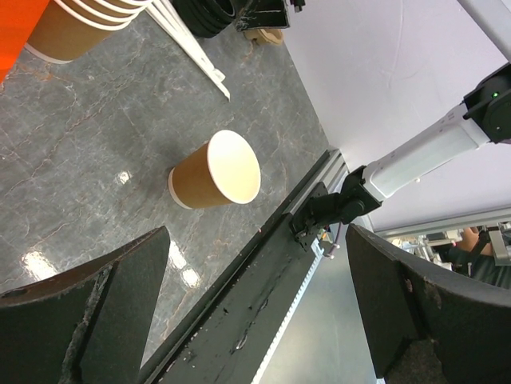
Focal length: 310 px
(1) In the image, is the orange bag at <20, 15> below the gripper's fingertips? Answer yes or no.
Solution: no
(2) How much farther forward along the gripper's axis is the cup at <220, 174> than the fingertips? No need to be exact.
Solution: roughly 0.15 meters
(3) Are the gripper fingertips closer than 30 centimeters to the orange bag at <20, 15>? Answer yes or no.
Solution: yes
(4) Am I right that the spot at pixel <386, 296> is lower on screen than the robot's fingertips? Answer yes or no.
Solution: yes
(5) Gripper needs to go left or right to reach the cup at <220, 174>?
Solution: left
